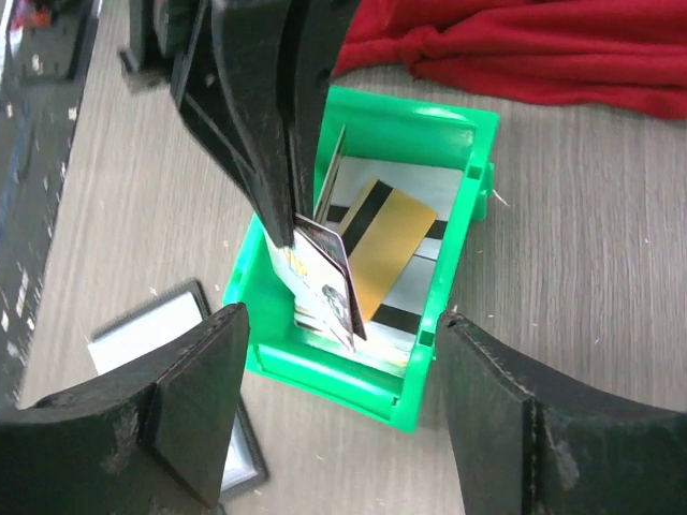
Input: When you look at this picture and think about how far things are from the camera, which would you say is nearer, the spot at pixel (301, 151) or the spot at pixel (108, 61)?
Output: the spot at pixel (301, 151)
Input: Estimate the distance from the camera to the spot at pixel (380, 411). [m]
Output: approx. 0.26 metres
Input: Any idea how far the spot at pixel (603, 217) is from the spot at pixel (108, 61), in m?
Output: approx. 0.44 metres
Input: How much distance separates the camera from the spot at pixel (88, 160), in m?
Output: approx. 0.42 metres
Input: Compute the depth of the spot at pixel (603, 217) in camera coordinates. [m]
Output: approx. 0.29 metres
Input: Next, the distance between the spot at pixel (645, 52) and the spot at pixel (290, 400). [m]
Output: approx. 0.31 metres
